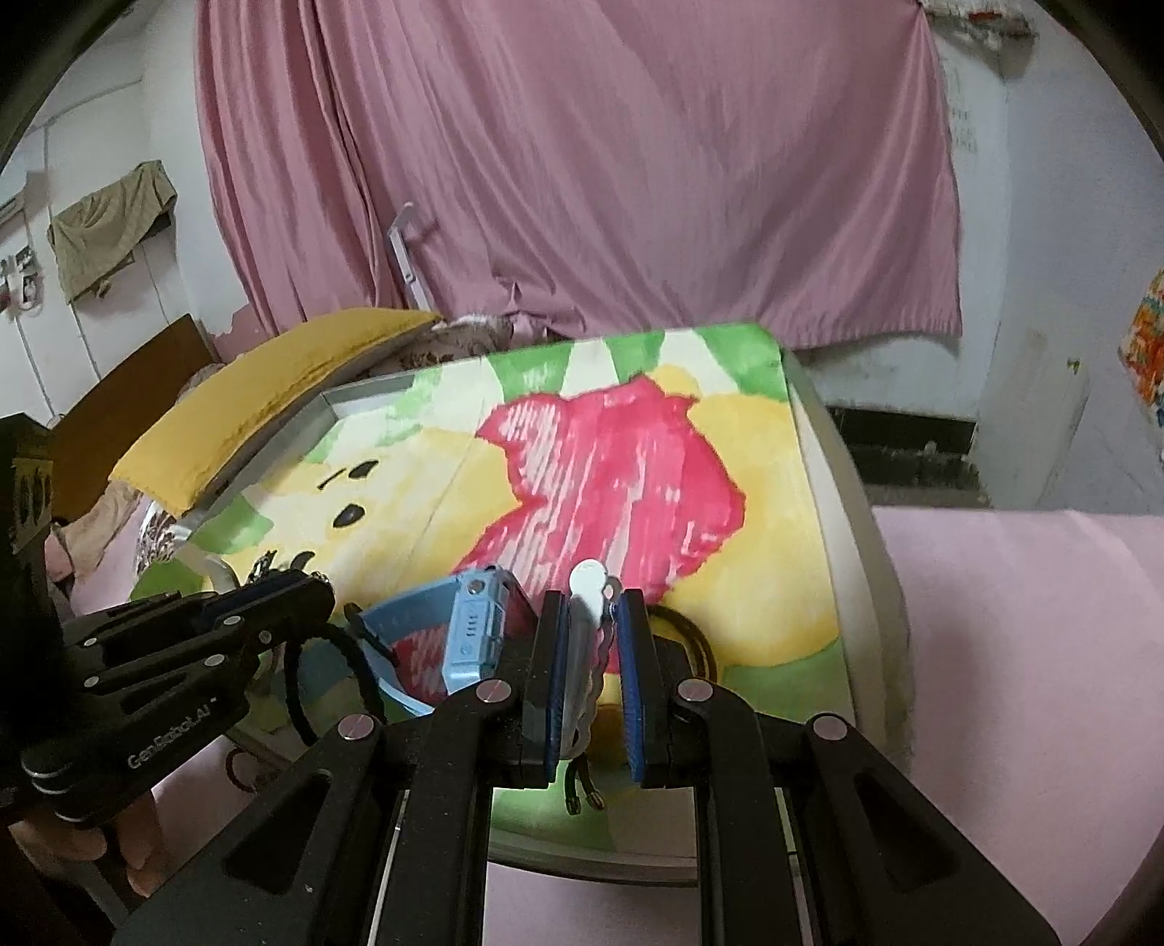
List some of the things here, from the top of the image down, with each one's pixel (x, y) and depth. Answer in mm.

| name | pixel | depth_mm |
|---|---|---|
| yellow pillow | [388, 321] | 737 |
| colorful painted tray | [674, 461] | 214 |
| blue plastic device | [478, 607] | 119 |
| black hair tie | [348, 646] | 122 |
| black hair tie | [706, 665] | 131 |

